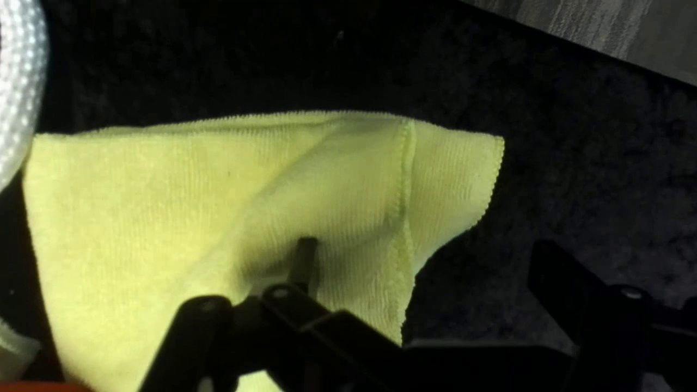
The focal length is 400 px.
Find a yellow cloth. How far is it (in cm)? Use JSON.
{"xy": [163, 185], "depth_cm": 15.8}
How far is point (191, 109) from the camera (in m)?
0.173
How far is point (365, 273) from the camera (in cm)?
15.9
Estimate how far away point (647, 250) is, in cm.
21.2
